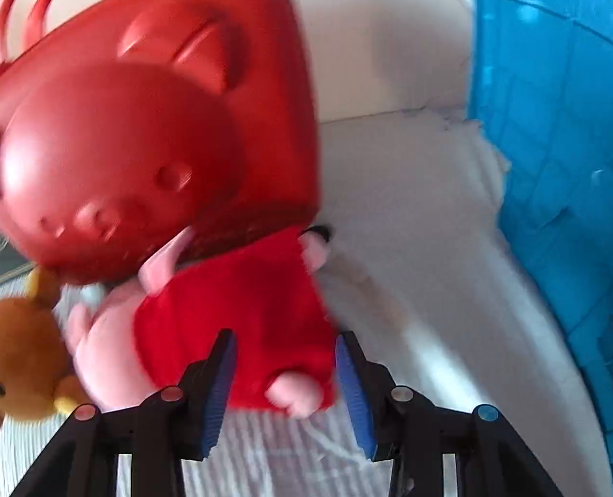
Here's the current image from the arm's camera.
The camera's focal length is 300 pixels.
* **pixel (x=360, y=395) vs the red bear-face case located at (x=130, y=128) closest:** Pixel (x=360, y=395).
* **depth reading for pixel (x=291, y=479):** 14.5 centimeters.
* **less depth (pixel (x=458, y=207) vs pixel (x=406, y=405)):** Pixel (x=406, y=405).
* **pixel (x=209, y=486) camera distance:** 14.3 centimeters.
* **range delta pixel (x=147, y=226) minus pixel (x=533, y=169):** 4.4 centimeters.
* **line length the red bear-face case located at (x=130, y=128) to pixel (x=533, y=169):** 23.0 centimeters.
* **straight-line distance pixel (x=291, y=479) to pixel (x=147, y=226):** 19.1 centimeters.
